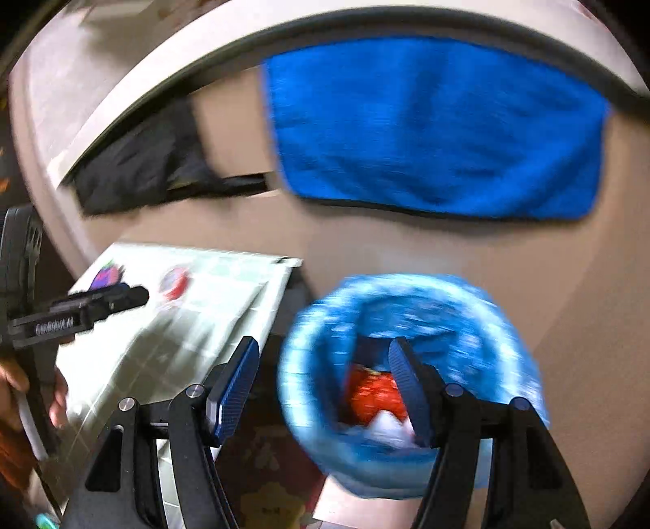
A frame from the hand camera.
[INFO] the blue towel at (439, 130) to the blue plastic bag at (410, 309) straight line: 0.199 meters
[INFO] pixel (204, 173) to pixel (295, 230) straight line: 0.141 meters
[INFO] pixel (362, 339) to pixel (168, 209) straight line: 0.385 meters
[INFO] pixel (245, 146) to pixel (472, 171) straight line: 0.238 meters
